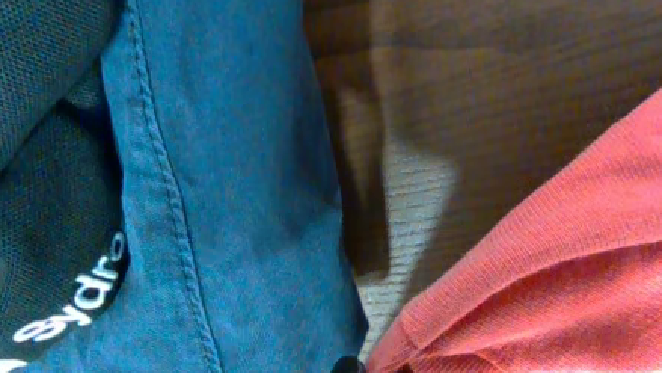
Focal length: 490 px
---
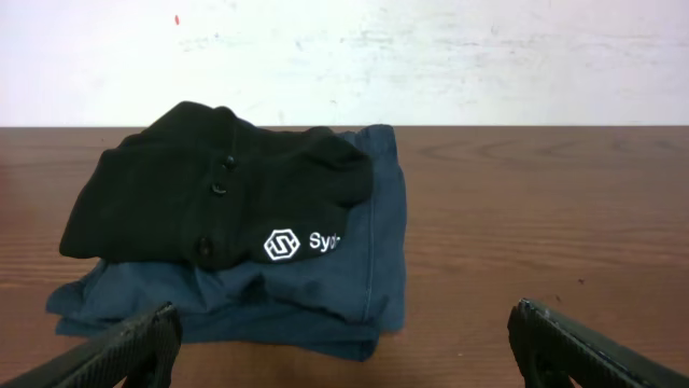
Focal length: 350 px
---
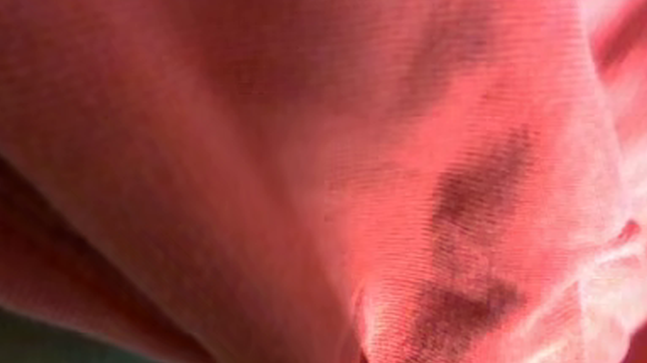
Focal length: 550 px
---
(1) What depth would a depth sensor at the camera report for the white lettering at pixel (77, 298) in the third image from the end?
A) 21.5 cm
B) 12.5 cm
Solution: B
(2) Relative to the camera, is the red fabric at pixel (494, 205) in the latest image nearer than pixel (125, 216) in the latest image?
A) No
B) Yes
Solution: A
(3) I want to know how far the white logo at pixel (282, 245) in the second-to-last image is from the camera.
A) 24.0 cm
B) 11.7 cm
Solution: A
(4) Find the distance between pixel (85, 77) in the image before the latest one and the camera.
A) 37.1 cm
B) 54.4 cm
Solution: B
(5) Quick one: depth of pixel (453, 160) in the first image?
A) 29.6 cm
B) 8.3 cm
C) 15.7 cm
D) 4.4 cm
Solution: C
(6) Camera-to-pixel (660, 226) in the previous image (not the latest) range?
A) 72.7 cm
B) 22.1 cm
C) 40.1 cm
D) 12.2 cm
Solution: C
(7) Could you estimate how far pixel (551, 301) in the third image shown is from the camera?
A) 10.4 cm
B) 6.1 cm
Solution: A
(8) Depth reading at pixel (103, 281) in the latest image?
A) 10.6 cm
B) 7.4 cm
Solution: B
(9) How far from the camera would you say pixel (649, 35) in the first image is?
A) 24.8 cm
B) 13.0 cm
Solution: B
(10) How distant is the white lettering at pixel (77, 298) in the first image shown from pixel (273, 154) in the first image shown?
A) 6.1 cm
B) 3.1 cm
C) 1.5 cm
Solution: A
